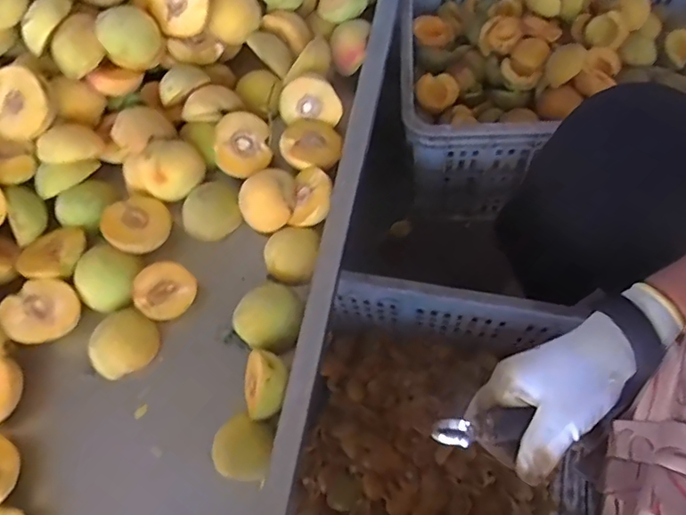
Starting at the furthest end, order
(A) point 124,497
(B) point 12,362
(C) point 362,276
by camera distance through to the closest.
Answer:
(C) point 362,276
(A) point 124,497
(B) point 12,362

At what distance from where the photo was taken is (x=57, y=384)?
0.539 m

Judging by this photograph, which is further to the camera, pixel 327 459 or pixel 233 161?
pixel 327 459

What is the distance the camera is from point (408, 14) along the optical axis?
78.4 cm

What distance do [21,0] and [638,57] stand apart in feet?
2.549

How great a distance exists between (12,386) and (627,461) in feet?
1.643

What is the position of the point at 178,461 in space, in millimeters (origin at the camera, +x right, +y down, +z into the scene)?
(-171, 213, 570)

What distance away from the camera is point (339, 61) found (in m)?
0.578

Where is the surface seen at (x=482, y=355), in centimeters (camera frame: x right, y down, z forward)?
(21.7, 15.1, 80.7)

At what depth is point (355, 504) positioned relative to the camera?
768 mm

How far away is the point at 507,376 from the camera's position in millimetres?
387

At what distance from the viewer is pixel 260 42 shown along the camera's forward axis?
1.905 feet

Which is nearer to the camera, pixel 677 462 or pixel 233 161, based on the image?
pixel 677 462

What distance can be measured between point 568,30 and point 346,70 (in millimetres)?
459

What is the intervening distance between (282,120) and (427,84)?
1.039 ft

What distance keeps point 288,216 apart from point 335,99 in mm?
136

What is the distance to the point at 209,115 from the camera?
53.6 cm

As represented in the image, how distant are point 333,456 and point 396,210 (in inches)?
16.40

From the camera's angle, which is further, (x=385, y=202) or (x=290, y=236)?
(x=385, y=202)

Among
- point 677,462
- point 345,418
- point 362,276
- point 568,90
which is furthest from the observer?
point 345,418

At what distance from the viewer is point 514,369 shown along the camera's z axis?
1.270 feet

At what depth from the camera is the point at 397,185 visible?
0.915m

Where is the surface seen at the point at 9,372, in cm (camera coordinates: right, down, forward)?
(-29.1, 10.1, 48.7)
